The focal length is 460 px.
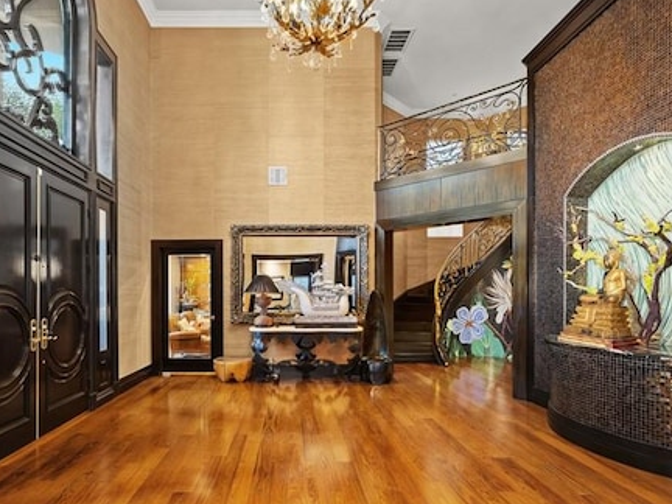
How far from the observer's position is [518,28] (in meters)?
8.57

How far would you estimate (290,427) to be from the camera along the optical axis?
14.3ft

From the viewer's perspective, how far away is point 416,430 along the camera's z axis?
4.38m

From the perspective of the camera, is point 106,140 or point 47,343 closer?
point 47,343

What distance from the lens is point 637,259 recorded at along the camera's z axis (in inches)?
193

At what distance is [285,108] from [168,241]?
113 inches

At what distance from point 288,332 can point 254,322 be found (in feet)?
2.07

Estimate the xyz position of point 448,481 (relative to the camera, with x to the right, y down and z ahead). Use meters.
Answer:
(0.76, 1.58, 3.20)

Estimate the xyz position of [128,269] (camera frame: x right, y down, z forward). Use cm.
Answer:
(-290, 25, 615)

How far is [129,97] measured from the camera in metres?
6.39

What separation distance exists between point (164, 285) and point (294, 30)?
4.42 m

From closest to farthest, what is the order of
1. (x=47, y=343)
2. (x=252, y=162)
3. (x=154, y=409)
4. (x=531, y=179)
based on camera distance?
(x=47, y=343) < (x=154, y=409) < (x=531, y=179) < (x=252, y=162)

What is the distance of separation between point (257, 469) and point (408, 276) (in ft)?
25.6

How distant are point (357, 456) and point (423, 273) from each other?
7.47 metres

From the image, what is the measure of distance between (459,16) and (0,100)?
23.0 feet

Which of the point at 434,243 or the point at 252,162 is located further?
the point at 434,243

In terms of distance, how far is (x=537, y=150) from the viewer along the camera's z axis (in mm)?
5969

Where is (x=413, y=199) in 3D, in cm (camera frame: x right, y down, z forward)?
(114, -78, 733)

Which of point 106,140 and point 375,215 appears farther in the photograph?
point 375,215

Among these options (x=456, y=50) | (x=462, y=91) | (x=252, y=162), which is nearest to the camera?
(x=252, y=162)

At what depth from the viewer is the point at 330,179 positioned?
7632mm

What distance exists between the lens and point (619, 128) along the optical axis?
4.63m

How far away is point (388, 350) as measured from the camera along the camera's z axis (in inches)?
266
